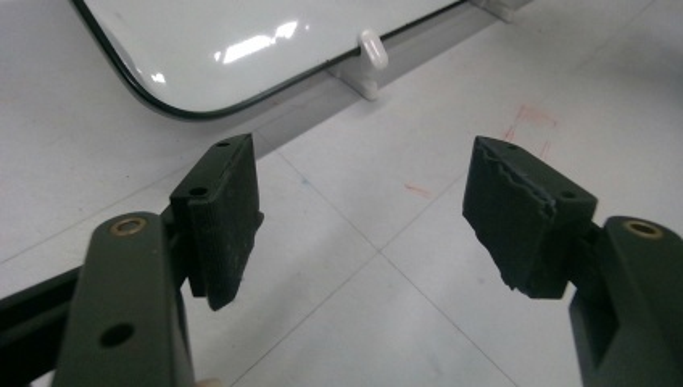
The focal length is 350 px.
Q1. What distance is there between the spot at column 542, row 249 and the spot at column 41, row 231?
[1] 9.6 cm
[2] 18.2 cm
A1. 2

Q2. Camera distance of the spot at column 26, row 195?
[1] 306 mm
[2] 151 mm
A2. 2

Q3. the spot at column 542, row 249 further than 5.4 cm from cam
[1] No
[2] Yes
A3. 2

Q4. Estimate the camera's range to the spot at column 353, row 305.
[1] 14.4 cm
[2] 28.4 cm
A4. 1

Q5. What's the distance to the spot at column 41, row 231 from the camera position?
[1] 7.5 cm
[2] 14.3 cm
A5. 2

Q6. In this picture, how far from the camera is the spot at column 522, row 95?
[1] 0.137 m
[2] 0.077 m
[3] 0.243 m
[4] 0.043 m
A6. 3

